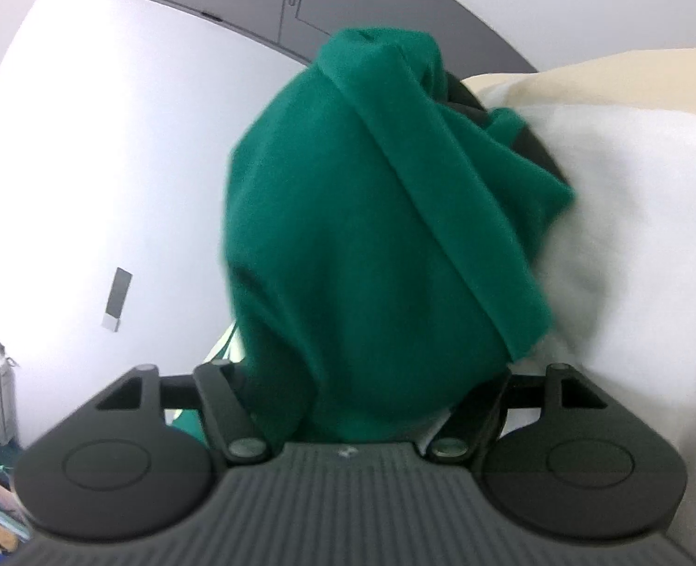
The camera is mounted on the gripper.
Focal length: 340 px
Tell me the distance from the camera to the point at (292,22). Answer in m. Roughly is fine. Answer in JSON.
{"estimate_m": 0.93}
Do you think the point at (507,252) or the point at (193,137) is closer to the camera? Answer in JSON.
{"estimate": "point at (507,252)"}
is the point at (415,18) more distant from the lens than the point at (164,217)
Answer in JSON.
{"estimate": false}
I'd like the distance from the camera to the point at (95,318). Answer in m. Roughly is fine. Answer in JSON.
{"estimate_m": 1.25}
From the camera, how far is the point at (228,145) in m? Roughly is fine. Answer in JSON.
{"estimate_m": 1.21}
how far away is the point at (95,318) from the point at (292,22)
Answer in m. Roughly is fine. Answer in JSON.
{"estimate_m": 1.46}
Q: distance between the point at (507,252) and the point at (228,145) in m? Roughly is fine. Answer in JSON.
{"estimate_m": 1.35}
